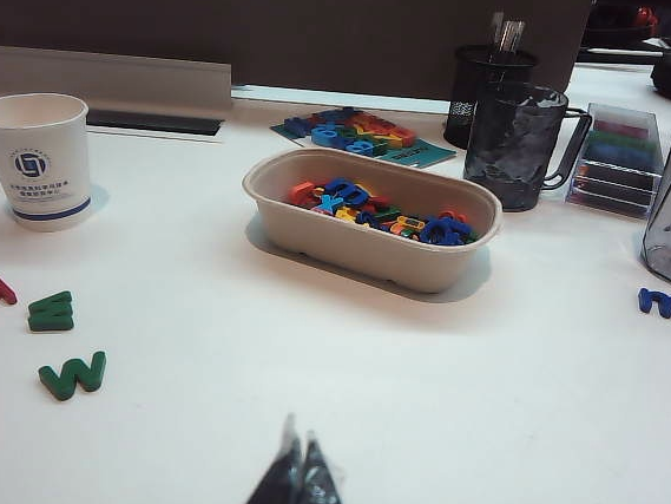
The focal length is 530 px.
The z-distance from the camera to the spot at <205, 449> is 260mm.
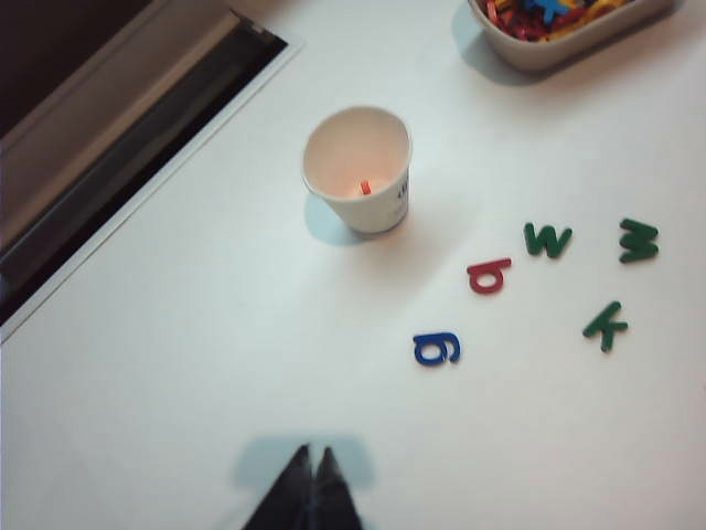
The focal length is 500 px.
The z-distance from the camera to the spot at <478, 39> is 441mm.
